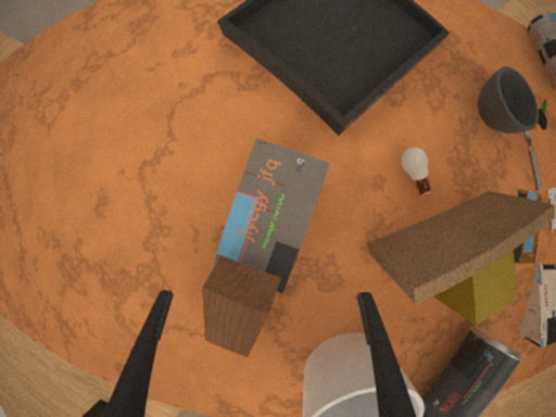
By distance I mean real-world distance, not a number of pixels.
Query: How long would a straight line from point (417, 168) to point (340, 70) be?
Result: approx. 11.2 cm
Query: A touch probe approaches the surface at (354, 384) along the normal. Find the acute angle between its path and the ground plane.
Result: approx. 0°
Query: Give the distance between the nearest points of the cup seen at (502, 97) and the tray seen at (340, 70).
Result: approx. 6.1 cm
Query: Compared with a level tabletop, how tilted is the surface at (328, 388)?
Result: approx. 89°
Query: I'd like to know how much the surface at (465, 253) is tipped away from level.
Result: approx. 80°
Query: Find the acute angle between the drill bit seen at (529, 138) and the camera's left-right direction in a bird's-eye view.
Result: approx. 76°
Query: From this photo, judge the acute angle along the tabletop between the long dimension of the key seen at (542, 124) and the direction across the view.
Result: approx. 50°
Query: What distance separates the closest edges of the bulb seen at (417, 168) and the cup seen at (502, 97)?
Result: approx. 9.4 cm
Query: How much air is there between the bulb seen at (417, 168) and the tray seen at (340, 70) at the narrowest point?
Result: approx. 4.9 cm
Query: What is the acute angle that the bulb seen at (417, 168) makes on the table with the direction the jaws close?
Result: approx. 70°
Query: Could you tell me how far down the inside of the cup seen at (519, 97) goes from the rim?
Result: approx. 4.6 cm
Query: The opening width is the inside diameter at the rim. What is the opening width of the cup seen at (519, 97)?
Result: approx. 6.0 cm
